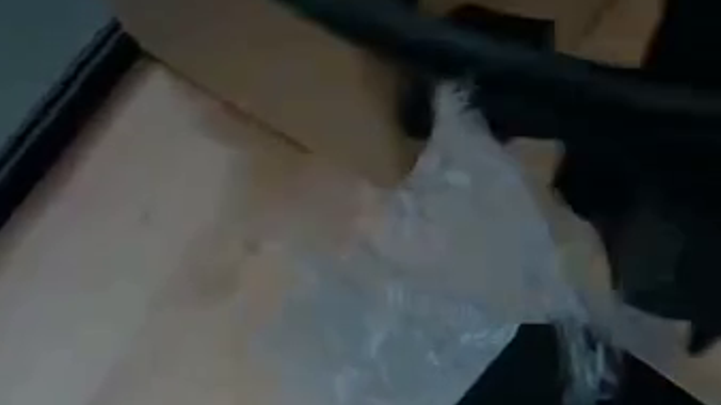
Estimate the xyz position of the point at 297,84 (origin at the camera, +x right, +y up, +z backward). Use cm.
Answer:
(-2.8, 5.7, -35.0)

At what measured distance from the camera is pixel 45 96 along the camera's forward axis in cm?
49.8

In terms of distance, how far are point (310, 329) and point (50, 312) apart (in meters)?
0.155

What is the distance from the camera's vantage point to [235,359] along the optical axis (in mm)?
366

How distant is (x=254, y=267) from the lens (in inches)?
15.50

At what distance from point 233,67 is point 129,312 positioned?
0.145m

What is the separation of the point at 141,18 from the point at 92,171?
0.107 meters

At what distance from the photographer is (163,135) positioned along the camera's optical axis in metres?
0.470

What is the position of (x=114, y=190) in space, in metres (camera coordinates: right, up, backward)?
(-0.146, 0.006, -0.455)

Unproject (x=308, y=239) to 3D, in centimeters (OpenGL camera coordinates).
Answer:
(-2.7, -2.1, -39.3)

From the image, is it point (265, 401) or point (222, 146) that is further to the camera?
point (222, 146)

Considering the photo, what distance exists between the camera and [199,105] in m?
0.476

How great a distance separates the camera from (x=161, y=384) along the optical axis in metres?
0.372

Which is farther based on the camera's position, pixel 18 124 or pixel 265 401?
pixel 18 124

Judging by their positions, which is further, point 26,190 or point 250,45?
point 26,190

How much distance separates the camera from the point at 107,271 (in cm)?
42.2

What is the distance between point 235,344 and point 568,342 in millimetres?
297

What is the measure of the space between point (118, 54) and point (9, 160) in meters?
0.099

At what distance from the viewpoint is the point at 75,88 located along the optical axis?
49.4cm

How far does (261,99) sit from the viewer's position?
1.327 feet

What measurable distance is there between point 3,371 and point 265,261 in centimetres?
14.9
